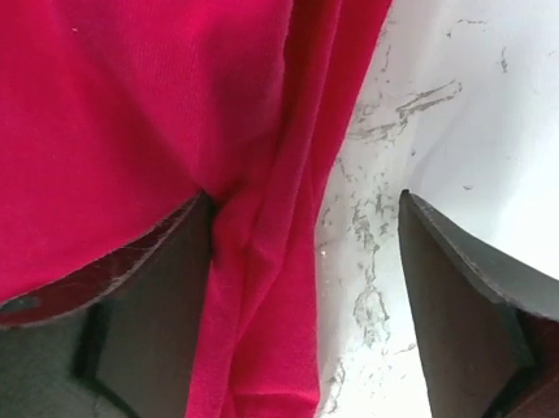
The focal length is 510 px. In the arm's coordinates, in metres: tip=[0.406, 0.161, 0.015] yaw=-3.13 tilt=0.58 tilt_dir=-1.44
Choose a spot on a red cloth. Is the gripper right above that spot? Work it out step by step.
Red cloth: at (142, 4)
Where the gripper would land: (305, 205)
Offset right in the picture ≈ -0.038 m
Offset up in the picture ≈ 0.058 m
Picture right, in the arm's axes = (cos(yaw), sin(yaw)) = (cos(-3.13), sin(-3.13)) = (-1.000, -0.012)
Picture up, in the arm's axes = (-sin(yaw), cos(yaw)) = (0.012, -1.000)
Move = offset right · picture right + offset up · picture up = -0.038 · (-1.000, -0.012) + 0.058 · (0.012, -1.000) = (0.039, -0.058) m
Target = tip + move = (0.406, 0.161) + (0.039, -0.058) = (0.445, 0.103) m
Distance to move = √(0.039² + (-0.058)²) = 0.070 m
Lined up (within 0.02 m)? 0.070 ≥ 0.02, so no
